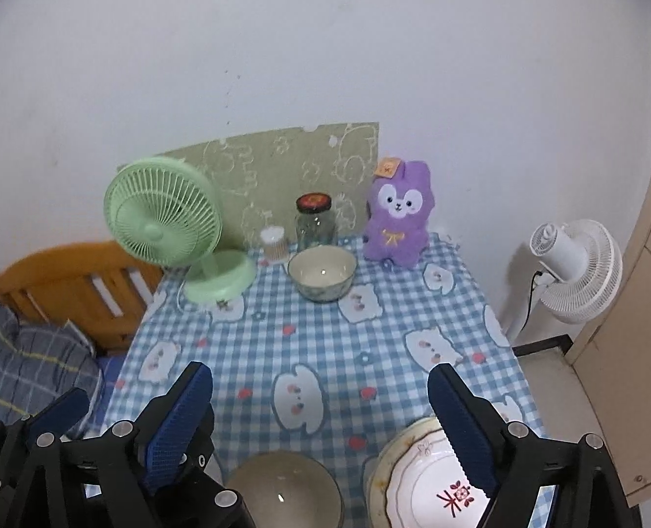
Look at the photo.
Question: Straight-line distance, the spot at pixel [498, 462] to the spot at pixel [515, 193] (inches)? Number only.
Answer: 31.3

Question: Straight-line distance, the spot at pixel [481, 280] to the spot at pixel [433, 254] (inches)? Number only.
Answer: 12.4

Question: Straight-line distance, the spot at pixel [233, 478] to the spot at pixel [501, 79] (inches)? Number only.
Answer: 33.1

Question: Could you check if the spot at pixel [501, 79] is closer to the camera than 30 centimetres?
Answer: No

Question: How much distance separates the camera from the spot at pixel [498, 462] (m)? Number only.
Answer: 0.059

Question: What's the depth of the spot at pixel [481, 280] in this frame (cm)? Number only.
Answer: 84.4

